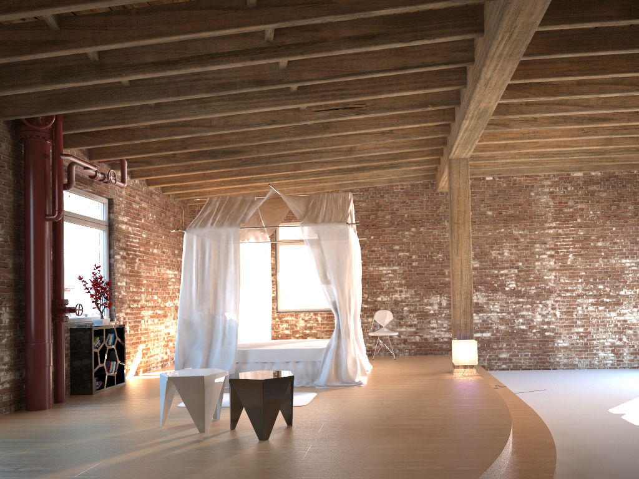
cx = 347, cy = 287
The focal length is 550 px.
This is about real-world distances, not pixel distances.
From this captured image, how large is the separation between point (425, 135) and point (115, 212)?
4.66 metres

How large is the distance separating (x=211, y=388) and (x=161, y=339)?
5.24m

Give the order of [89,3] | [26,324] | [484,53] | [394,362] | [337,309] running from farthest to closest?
[394,362] → [337,309] → [26,324] → [484,53] → [89,3]

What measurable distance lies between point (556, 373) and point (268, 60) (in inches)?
299

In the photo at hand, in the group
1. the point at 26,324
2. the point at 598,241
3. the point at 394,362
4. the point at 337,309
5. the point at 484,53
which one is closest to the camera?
the point at 484,53

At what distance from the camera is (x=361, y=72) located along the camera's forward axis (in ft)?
17.7

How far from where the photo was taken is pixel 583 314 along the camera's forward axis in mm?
10315

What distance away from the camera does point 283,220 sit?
10.9 meters

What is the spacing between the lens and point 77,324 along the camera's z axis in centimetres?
711

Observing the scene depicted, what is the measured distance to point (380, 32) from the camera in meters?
4.80

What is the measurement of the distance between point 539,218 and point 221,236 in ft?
20.3

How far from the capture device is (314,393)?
21.3 feet

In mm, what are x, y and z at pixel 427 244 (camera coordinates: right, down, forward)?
(1554, -827, 10605)

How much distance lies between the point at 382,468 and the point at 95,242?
5.92 metres

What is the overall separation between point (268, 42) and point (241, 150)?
3134mm

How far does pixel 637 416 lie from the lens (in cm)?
628

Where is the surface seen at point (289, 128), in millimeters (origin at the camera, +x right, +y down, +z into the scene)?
(-768, -2085, 7245)

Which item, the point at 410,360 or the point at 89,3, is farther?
the point at 410,360

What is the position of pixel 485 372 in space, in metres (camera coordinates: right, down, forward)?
(2.32, 1.43, 9.23)

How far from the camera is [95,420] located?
5332 millimetres

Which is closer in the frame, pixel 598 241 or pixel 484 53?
pixel 484 53

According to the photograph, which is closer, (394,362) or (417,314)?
(394,362)

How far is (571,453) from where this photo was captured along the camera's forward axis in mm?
4874
